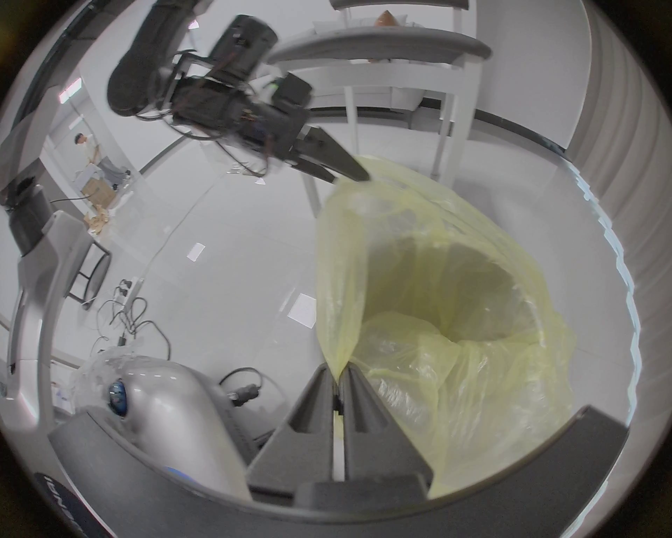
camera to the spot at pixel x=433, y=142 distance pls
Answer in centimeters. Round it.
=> 77 cm
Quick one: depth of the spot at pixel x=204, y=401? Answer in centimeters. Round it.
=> 14 cm
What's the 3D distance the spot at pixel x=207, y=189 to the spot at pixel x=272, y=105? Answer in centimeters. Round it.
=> 99 cm
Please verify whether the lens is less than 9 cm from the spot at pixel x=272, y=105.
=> No
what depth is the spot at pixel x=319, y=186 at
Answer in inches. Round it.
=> 26 in
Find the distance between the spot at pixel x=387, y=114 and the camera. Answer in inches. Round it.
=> 41 in
